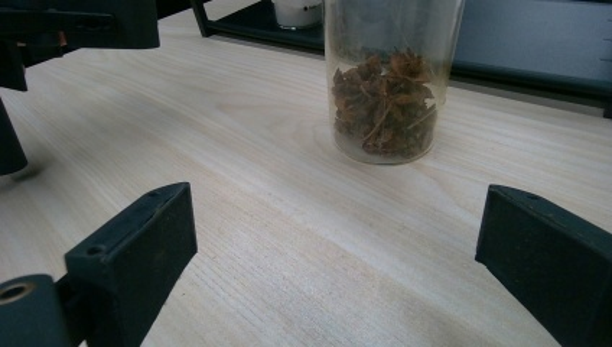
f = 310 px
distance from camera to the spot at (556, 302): 0.071 m.
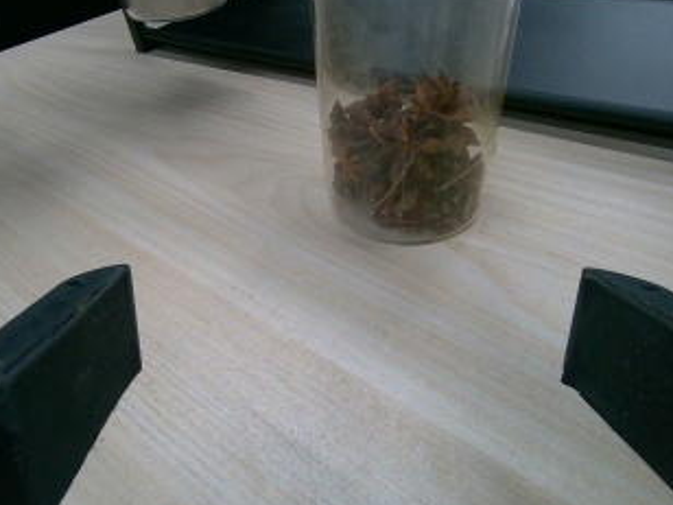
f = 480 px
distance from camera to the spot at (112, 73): 0.337 m.
